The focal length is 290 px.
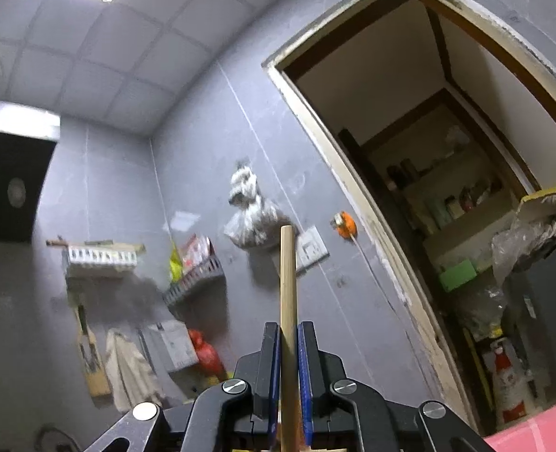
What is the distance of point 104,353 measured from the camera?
0.708 metres

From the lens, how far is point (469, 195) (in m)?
1.635

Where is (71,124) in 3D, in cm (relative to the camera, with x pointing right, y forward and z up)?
(-101.3, 109.6, 53.4)

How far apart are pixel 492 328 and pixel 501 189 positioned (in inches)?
36.19

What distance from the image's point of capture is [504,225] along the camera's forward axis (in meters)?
1.486

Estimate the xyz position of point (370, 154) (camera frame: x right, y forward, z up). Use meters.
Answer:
(0.700, 2.085, 0.553)

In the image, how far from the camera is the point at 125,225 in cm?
106.9

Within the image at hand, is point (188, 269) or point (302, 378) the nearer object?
point (302, 378)

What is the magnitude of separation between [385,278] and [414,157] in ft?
5.084

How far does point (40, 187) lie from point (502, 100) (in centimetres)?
191.5

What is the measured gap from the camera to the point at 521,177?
1326mm

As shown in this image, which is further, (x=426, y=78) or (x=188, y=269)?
(x=426, y=78)

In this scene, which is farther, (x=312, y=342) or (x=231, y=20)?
(x=231, y=20)

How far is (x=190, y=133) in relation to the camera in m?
1.241

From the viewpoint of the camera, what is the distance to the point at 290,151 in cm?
89.6

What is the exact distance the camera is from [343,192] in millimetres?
779

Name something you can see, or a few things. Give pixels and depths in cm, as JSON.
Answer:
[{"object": "plain pale wooden chopstick", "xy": [288, 318], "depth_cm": 11.3}]

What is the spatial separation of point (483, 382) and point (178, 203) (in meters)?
1.826
